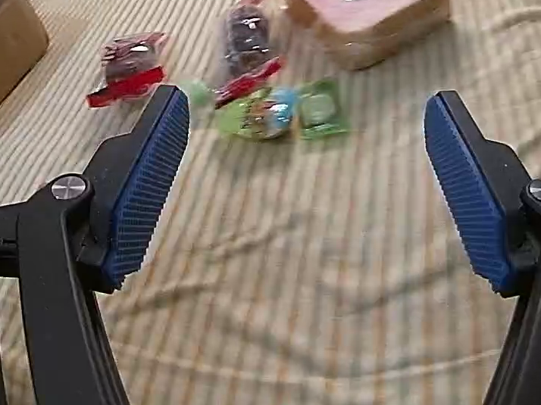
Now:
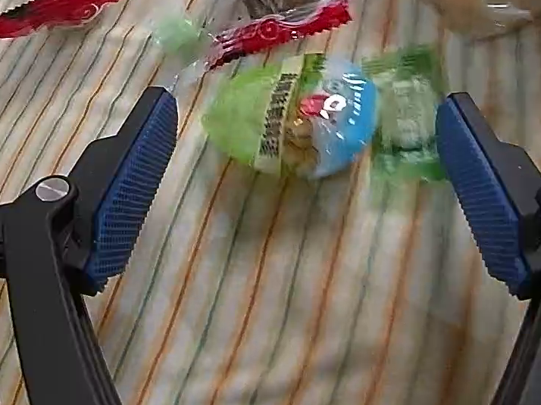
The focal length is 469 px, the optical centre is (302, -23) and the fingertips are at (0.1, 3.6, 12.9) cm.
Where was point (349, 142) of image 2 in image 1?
[286, 122]
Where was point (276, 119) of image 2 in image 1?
[248, 114]
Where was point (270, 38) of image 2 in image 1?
[245, 87]
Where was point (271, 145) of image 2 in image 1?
[247, 124]
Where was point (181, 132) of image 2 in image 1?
[203, 137]
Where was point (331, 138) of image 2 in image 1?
[276, 120]
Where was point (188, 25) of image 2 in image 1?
[202, 86]
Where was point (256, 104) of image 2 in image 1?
[238, 112]
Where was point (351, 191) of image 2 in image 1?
[291, 146]
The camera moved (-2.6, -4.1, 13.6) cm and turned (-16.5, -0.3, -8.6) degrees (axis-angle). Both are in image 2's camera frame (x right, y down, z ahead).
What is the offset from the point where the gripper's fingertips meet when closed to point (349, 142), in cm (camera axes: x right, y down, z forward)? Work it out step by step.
Same point in image 1: (286, 122)
Lens distortion: small
With the camera's turn undone = (286, 122) rotated by (16.5, 0.3, 8.6) degrees = (278, -21)
Shift in y = -21 - 142 = -163 px
Pixels from centre = -21 - (-23) = 2 px
Depth = (focal length · move down - pixels from centre · move ahead) / shift = (469 · (-4.1) - 2 · 13.6) / (-163) = (-1922.9 - 27.2) / (-163) = -1950.1 / (-163) = 12.0 cm
Right of the camera ≈ 1.3 cm
Down from the camera ≈ 4.4 cm
From the fingertips = (right, down, depth) - fingertips = (1.3, 4.4, 12.0) - (0.1, 3.6, 12.9) = (1.2, 0.8, -0.9) cm
Is that point where the fingertips would close? yes
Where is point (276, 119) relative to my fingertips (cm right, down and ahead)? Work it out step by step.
Same point in image 1: (248, 114)
Lens distortion: small
With the camera's turn undone = (248, 114) rotated by (16.5, 0.3, 8.6) degrees = (243, -33)
Shift in y = -33 - 119 = -152 px
Pixels from centre = -33 - (-23) = -10 px
Depth = (focal length · move down - pixels from centre · move ahead) / shift = (469 · (-4.1) - (-10) · 13.6) / (-152) = (-1922.9 - (-136)) / (-152) = -1786.9 / (-152) = 11.8 cm
Right of the camera ≈ -0.7 cm
Down from the camera ≈ 3.7 cm
From the fingertips = (right, down, depth) - fingertips = (-0.7, 3.7, 11.8) - (0.1, 3.6, 12.9) = (-0.8, 0.1, -1.1) cm
Is that point where the fingertips would close? yes
